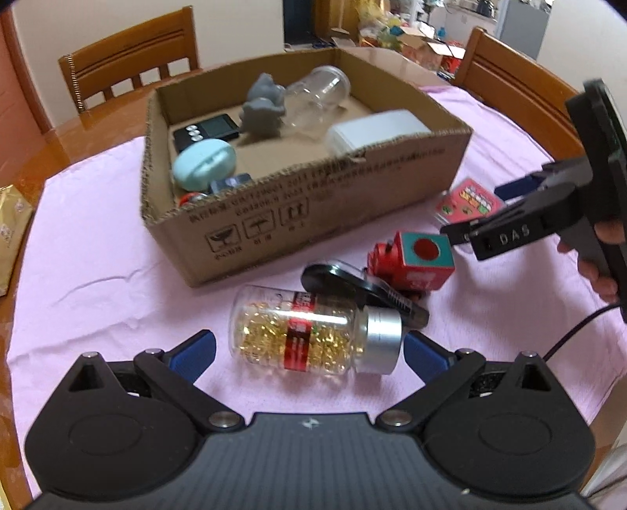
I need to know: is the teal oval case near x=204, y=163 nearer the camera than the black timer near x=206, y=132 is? Yep
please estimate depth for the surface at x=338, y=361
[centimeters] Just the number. 15.0
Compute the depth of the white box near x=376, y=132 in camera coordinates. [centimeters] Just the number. 22.0
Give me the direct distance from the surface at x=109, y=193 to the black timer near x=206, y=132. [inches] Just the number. 5.1
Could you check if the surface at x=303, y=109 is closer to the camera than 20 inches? Yep
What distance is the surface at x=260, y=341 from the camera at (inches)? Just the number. 5.9
